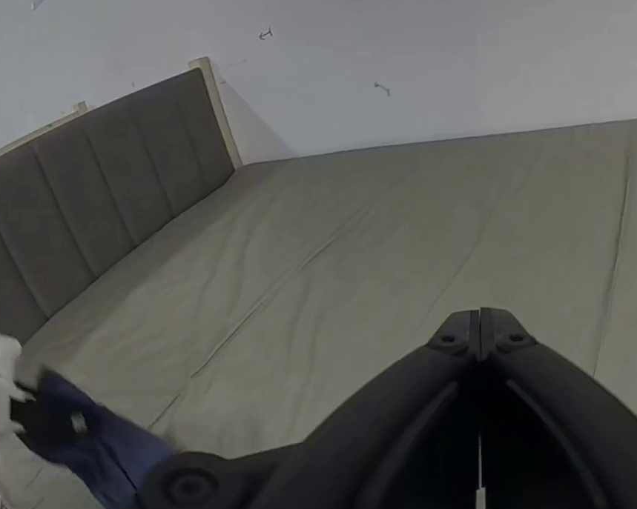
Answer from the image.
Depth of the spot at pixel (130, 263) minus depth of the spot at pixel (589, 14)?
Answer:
~12.4in.
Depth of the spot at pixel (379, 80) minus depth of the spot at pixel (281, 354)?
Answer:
~19.0in.
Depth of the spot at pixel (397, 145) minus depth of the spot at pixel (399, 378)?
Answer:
~40.8in.
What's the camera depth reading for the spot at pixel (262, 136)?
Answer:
~53.8in.
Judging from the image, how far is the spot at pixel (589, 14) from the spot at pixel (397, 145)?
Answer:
~24.5in.
